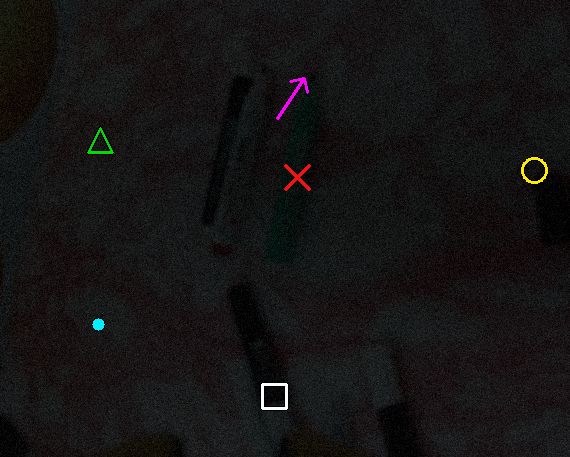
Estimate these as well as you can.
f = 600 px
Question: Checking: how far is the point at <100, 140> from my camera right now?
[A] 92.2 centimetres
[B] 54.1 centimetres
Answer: [B]

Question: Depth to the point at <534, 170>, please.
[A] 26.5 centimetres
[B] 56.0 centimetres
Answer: [A]

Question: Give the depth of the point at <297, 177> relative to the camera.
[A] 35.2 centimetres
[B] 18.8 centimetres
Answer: [A]

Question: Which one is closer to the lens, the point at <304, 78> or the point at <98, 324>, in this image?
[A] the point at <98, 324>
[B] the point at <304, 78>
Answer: [B]

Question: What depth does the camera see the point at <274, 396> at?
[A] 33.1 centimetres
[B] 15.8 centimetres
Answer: [A]

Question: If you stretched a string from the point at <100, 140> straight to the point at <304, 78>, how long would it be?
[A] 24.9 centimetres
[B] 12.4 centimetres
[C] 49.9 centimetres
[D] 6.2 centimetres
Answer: [A]

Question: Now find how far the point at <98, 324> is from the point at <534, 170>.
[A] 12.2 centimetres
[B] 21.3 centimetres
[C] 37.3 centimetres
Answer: [C]

